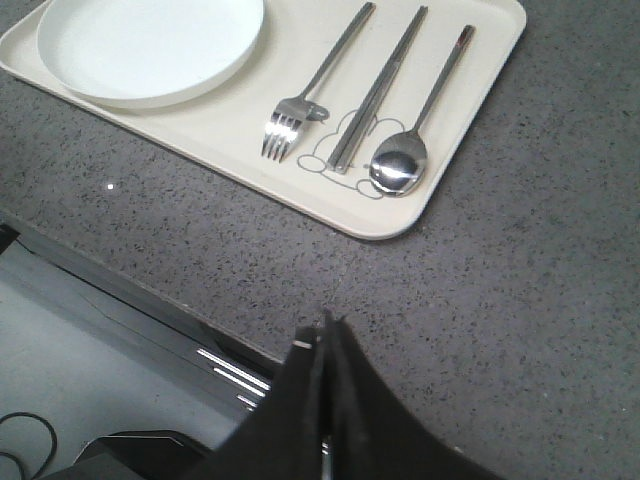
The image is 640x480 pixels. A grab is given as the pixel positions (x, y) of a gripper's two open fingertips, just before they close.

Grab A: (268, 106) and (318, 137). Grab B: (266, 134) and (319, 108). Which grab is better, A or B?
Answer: A

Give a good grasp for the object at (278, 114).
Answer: [[268, 109], [319, 133]]

